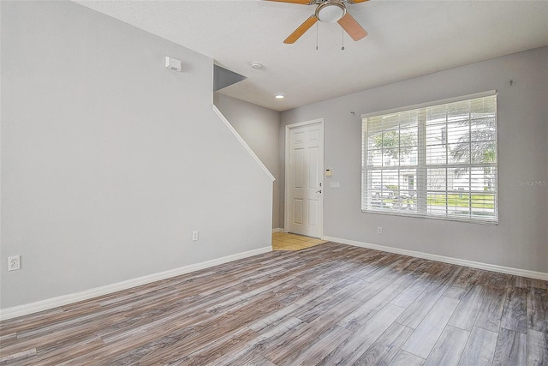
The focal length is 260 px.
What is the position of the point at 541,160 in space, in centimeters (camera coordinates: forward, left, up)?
(310, -318, 26)

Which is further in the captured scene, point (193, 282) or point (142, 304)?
point (193, 282)

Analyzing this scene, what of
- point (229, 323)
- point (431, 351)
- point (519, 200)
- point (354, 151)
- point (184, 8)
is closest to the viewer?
point (431, 351)

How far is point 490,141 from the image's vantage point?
344 cm

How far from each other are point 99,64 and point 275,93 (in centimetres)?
286

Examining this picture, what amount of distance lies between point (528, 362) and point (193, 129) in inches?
143

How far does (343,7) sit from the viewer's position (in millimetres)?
2182

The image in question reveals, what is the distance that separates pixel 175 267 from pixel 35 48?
2526mm

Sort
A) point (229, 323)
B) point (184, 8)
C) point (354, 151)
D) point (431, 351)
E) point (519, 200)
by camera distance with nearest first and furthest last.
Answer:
point (431, 351) → point (229, 323) → point (184, 8) → point (519, 200) → point (354, 151)

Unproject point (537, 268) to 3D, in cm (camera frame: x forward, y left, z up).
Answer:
(313, -316, -103)

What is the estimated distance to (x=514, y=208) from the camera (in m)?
3.26

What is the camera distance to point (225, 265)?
3.57 metres

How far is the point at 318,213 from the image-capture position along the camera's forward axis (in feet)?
17.7

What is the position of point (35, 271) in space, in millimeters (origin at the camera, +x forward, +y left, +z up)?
(2256, 2063, -763)

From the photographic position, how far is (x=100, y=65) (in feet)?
8.58

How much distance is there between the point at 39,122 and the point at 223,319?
2.32m

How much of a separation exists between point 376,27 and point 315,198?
3347 mm

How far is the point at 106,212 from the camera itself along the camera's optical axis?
263 centimetres

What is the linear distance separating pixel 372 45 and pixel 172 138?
263 centimetres

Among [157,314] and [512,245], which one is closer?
[157,314]

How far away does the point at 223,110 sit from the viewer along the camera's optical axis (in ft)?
16.4

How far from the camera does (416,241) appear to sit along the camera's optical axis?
4.05 metres

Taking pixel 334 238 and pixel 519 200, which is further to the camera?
pixel 334 238
